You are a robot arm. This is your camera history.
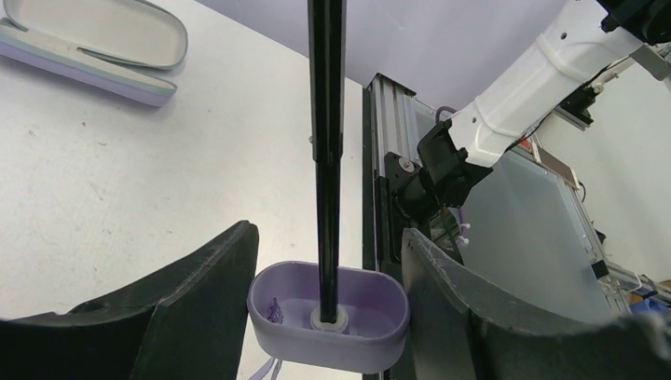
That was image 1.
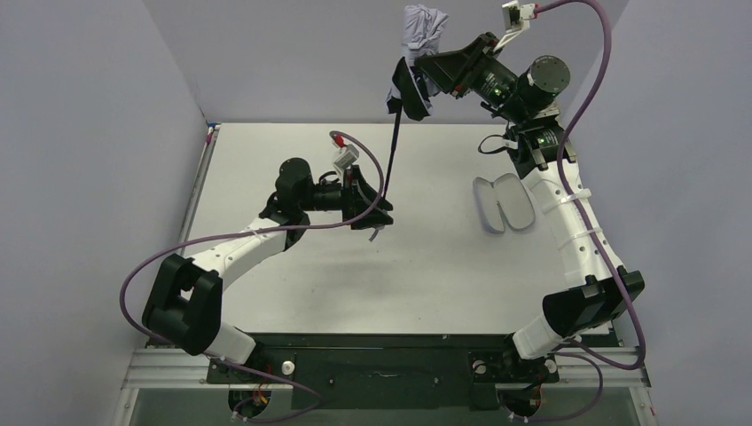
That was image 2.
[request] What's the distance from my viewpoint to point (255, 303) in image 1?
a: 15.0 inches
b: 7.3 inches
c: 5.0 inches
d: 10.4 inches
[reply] c: 5.0 inches
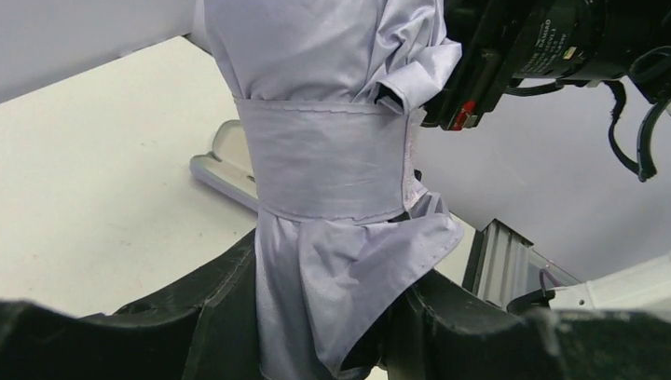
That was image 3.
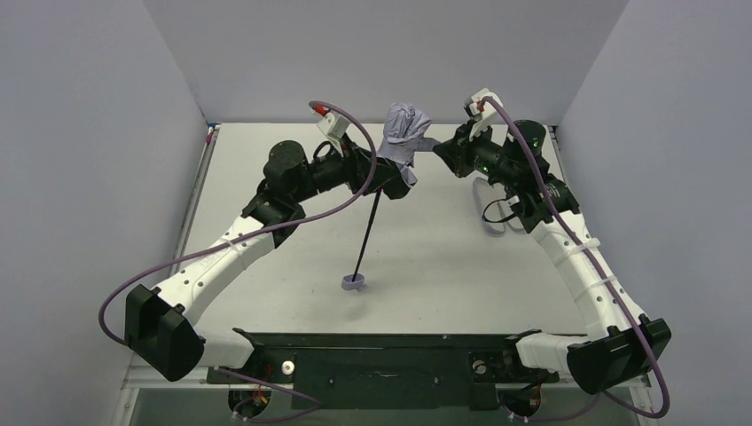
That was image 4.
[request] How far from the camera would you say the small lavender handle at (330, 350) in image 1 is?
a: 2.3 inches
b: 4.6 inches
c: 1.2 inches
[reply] b: 4.6 inches
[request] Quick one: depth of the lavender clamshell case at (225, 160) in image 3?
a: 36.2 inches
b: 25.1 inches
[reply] b: 25.1 inches
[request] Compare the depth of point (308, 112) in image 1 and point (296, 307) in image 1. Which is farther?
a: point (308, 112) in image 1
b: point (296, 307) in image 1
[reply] a: point (308, 112) in image 1
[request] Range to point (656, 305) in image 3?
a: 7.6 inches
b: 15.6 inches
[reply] b: 15.6 inches
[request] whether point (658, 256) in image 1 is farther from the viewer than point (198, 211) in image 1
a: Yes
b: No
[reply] a: Yes
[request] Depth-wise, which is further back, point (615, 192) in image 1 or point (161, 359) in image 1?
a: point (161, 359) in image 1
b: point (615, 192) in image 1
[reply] b: point (615, 192) in image 1
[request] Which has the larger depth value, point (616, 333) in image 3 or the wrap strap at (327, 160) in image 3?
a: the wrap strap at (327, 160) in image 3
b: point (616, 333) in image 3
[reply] a: the wrap strap at (327, 160) in image 3
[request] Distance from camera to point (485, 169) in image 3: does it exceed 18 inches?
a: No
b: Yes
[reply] b: Yes
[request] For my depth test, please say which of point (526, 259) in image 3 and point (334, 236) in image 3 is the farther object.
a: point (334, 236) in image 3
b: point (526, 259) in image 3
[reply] b: point (526, 259) in image 3
